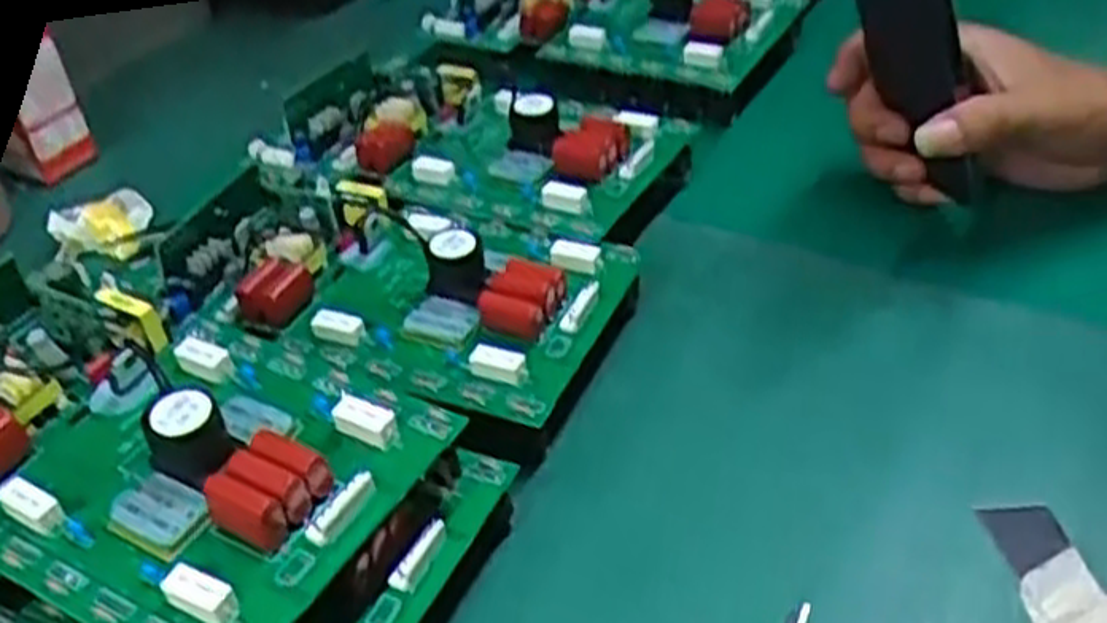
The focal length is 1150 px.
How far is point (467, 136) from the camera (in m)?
0.605
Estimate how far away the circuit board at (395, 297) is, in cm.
53.4
